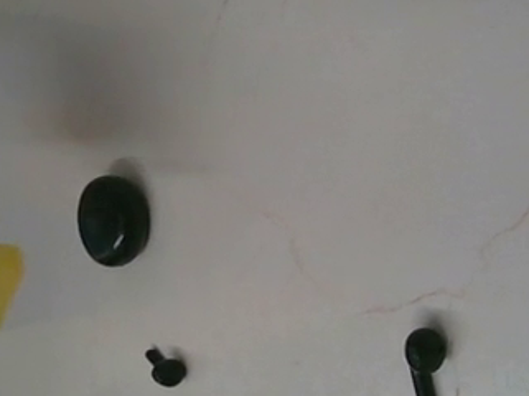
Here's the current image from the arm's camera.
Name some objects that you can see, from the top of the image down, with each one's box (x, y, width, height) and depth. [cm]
1. black plastic knob: [77, 175, 73, 92]; 33.4 cm
2. black plastic knob: [145, 348, 43, 40]; 32.9 cm

